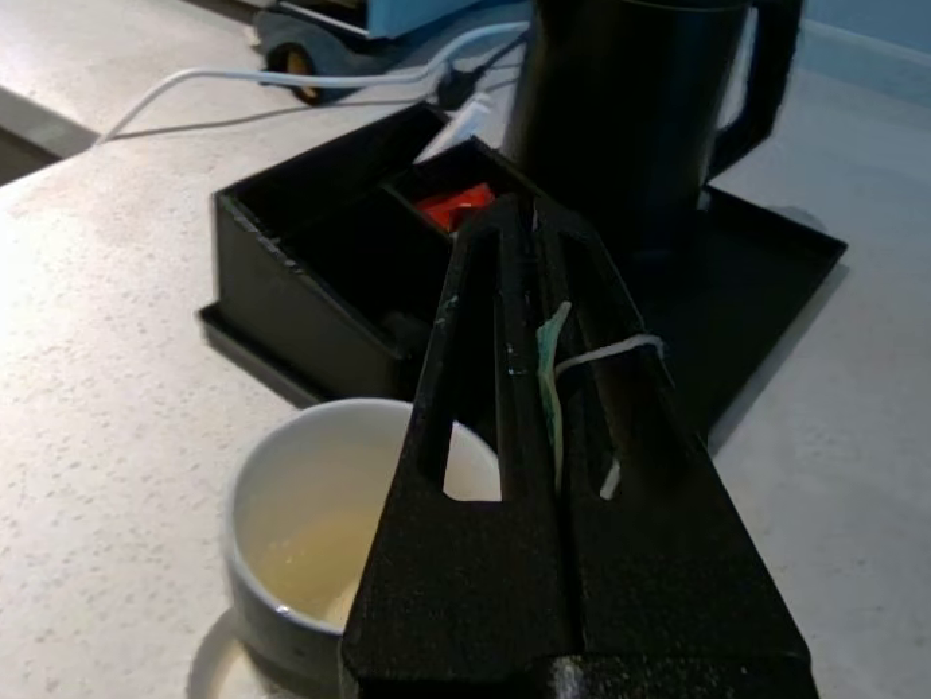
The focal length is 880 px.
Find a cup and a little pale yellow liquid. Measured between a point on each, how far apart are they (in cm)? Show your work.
Cup: pixel (315, 474), depth: about 30.8 cm
Little pale yellow liquid: pixel (308, 564), depth: about 31.7 cm
Difference in the image plane: about 3.5 cm
Depth difference = 31.7 - 30.8 = 0.9 cm
Straight-line distance = sqrt(difference in the image plane^2 + depth difference^2) = sqrt(3.5^2 + 0.9^2) = 3.6 cm
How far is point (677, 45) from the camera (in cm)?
45.5
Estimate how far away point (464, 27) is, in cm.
87.1
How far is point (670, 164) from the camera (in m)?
0.50
